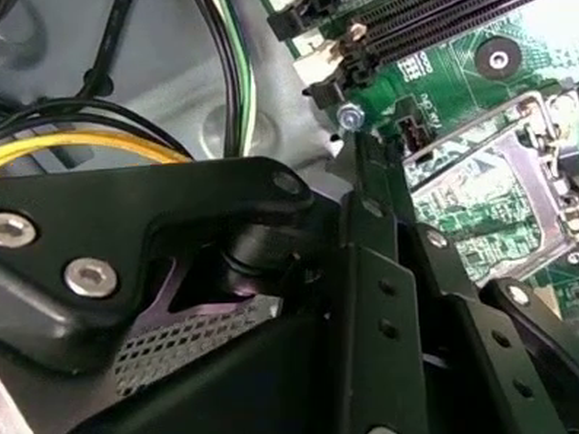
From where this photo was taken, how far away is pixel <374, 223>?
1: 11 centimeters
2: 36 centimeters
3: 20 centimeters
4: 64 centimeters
1
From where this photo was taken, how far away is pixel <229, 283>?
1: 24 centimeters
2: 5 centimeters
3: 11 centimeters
3
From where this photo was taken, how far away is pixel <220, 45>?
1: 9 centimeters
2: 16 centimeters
2
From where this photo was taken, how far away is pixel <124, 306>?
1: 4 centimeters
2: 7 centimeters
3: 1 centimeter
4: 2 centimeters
2
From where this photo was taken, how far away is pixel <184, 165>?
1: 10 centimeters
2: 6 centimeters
1
